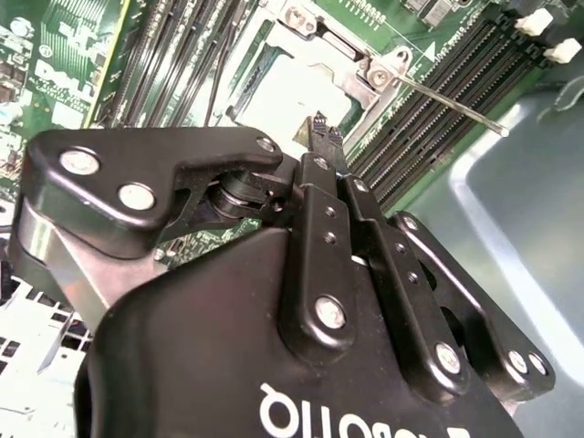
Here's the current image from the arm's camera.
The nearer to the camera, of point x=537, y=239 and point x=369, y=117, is point x=537, y=239.
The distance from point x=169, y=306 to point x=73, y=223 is 0.03 m.
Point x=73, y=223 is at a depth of 0.07 m.
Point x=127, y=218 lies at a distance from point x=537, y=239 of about 0.15 m.
